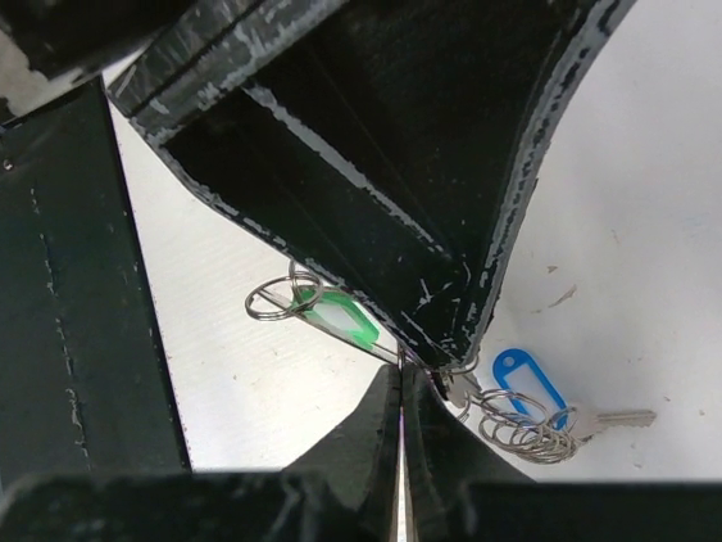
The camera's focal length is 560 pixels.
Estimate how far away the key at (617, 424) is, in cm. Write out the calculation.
Physical span: about 3.6 cm
Edge pixels: (573, 422), (647, 426)
Span in pixels = sqrt((647 - 573)^2 + (426 - 422)^2) = 74 px
Distance from the camera = focal length * physical span / span in pixels = 560 * 3.6 / 74 = 27.2 cm
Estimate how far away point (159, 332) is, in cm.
34.4
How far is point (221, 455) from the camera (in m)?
0.32
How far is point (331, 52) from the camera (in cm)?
8.3
